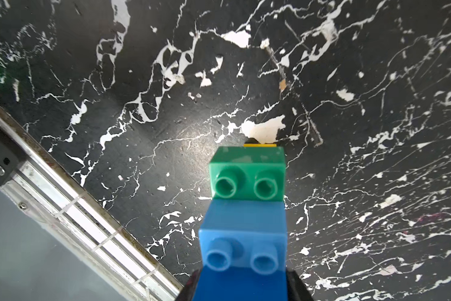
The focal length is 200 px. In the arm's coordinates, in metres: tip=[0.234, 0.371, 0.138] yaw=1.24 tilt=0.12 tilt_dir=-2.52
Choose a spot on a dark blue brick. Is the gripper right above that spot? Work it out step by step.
Dark blue brick: pixel (239, 298)
Where the gripper would land: (258, 168)
Error right in the image ≈ 0.000 m
Error up in the image ≈ 0.018 m (measured in the arm's xy plane; from this camera angle, the point appears below the landing spot)
Image right, in the arm's axes = (cos(yaw), sin(yaw)) = (cos(1.24), sin(1.24)) = (0.325, 0.946)
Image up, in the arm's axes = (-sin(yaw), cos(yaw)) = (-0.946, 0.325)
Move = error right × image right + error up × image up = 0.000 × (0.325, 0.946) + 0.018 × (-0.946, 0.325) = (-0.017, 0.006) m
Target = tip + move = (0.234, 0.371) + (-0.017, 0.006) = (0.217, 0.377) m
Distance to move = √((-0.017)² + 0.006²) = 0.018 m
Lined up (within 0.02 m)? 0.018 < 0.02, so yes
